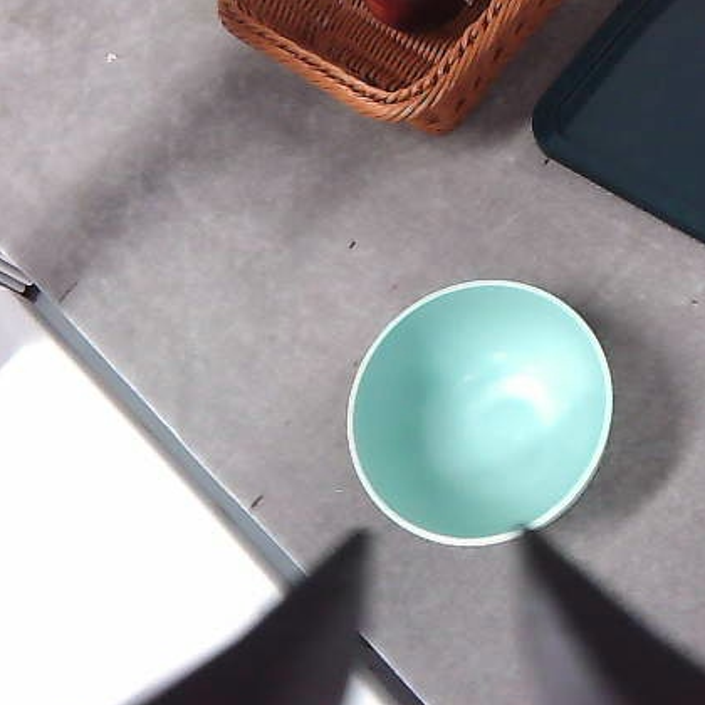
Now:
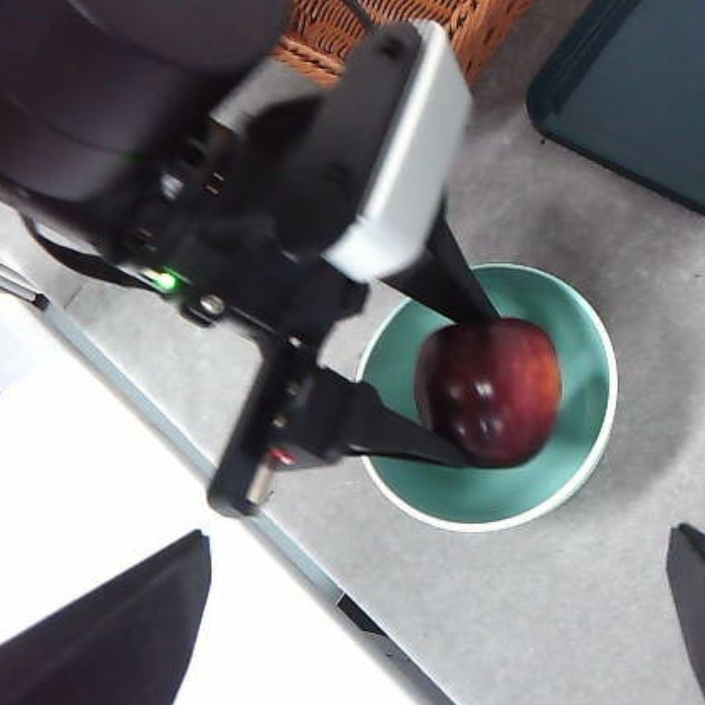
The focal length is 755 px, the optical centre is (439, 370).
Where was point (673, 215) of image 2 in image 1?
[673, 241]
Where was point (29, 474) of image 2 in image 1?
[15, 468]
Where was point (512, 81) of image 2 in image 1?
[520, 100]
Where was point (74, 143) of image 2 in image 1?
moved
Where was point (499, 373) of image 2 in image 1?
moved
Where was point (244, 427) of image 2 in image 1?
moved
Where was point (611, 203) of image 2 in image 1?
[612, 226]
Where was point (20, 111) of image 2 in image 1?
moved
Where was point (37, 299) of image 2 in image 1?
[28, 291]
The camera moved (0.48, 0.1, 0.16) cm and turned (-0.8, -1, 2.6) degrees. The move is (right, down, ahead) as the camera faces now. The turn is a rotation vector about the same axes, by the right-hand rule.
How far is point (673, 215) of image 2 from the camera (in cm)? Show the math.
Same point in image 1: (673, 241)
Lens distortion: small
With the camera's turn undone = (673, 241) rotated by (0.8, 1, -2.6) degrees = (682, 219)
Disparity in x = 682 − 673 = 9 px, too small to triangulate
Depth by eye ≈ 37.5 cm
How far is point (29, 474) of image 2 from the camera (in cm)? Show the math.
Same point in image 1: (15, 468)
Lens distortion: small
With the camera's turn undone = (15, 468) rotated by (0.8, 1, -2.6) degrees = (38, 475)
Disparity in x = 38 − 29 = 9 px, too small to triangulate
Depth by eye ≈ 47.1 cm
